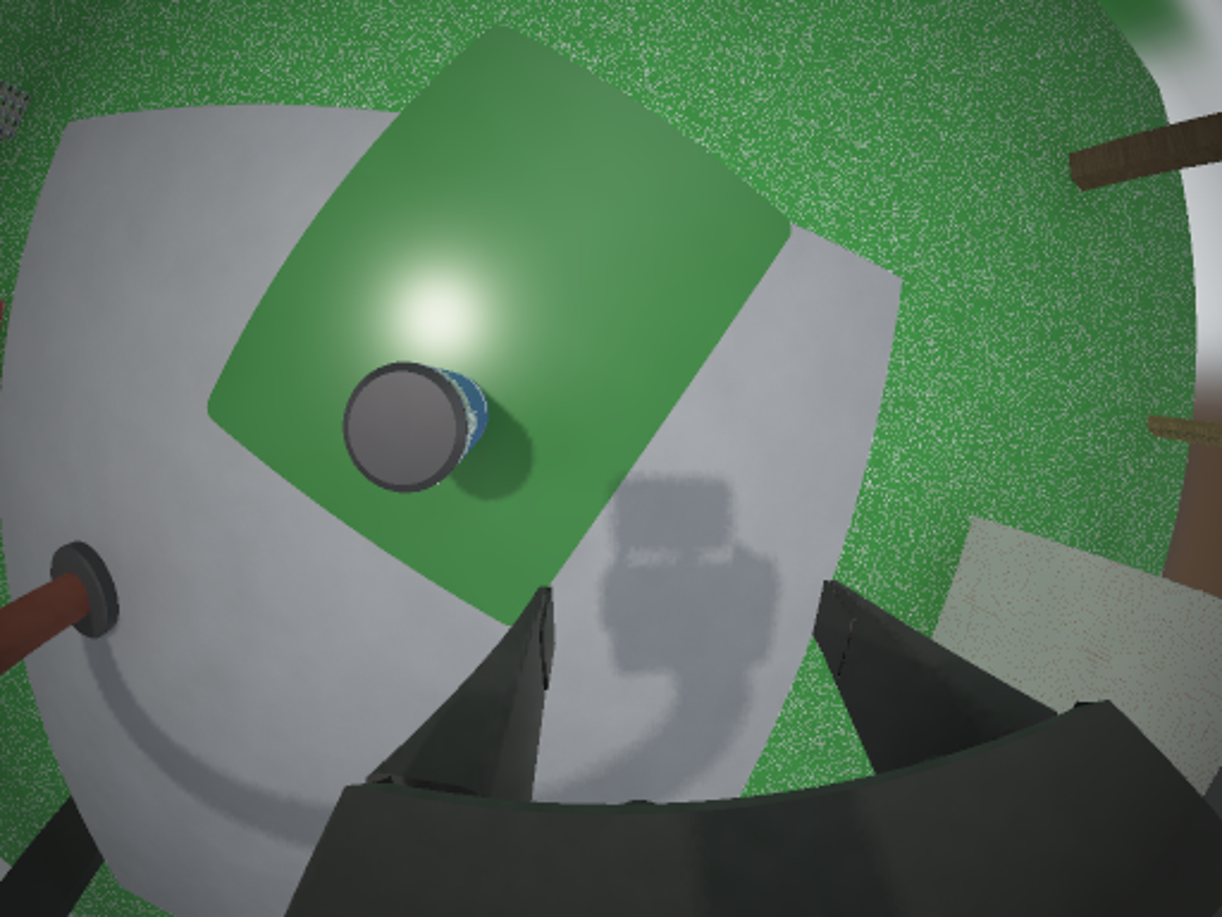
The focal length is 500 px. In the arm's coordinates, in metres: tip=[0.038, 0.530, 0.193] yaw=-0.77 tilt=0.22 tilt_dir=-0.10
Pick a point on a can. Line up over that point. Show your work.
Can: at (411, 423)
Spot straight below the gripper: (581, 469)
Offset right in the picture ≈ -0.083 m
Offset up in the picture ≈ 0.041 m
Picture right, in the arm's axes = (cos(yaw), sin(yaw)) = (cos(-0.77), sin(-0.77)) = (0.718, -0.696)
Picture up, in the arm's axes = (-sin(yaw), cos(yaw)) = (0.696, 0.718)
Move = offset right × picture right + offset up × picture up = -0.083 × (0.718, -0.696) + 0.041 × (0.696, 0.718) = (-0.031, 0.087) m
Goal = tip + move = (0.038, 0.530) + (-0.031, 0.087) = (0.007, 0.617) m
Distance to move = √((-0.031)² + 0.087²) = 0.092 m
Lined up before moving (within 0.02 m)? 0.092 ≥ 0.02, so no
